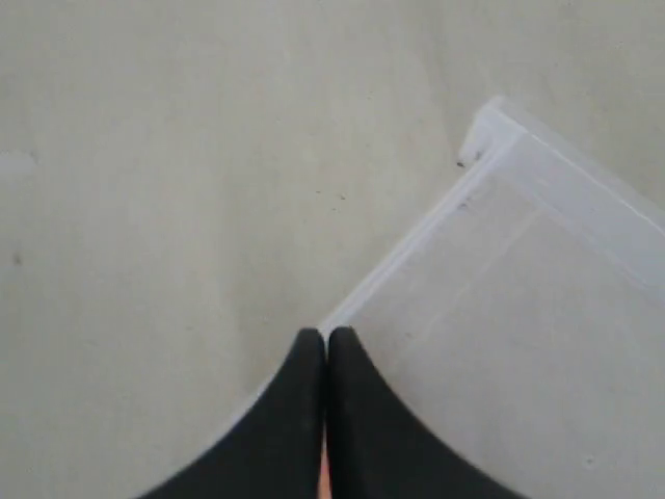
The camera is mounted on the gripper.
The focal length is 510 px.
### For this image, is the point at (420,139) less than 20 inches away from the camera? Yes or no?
Yes

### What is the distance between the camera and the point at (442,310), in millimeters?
315 millimeters

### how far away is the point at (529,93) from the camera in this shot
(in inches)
13.8 inches

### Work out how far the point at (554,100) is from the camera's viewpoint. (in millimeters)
347 millimeters

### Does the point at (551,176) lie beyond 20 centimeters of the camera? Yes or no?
Yes

